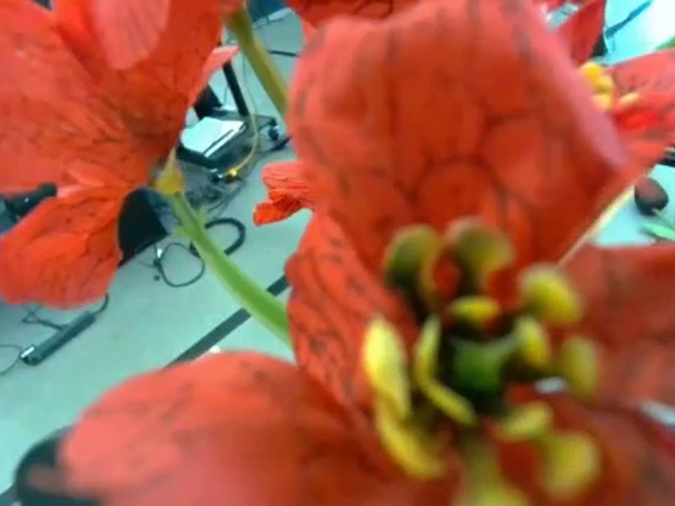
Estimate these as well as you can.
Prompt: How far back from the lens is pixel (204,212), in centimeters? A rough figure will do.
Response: 247

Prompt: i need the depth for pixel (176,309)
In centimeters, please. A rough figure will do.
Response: 189

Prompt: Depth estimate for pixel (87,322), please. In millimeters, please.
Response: 1948

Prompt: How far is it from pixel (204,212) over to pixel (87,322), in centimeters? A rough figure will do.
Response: 80

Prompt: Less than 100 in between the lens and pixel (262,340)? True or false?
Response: true

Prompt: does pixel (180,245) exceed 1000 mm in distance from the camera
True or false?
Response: true

